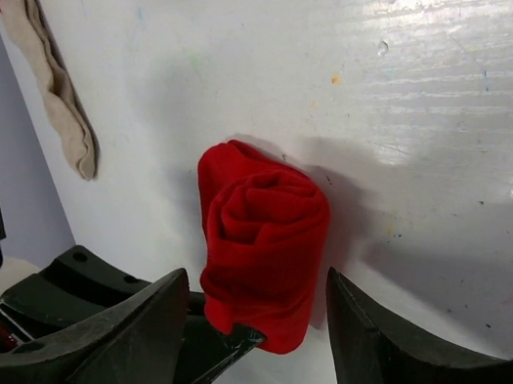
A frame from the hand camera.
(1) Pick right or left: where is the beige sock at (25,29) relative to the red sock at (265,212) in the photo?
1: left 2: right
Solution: 1
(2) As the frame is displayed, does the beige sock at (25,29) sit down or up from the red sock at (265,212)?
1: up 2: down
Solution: 1
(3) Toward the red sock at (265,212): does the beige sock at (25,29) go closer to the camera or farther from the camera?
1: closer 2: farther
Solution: 1
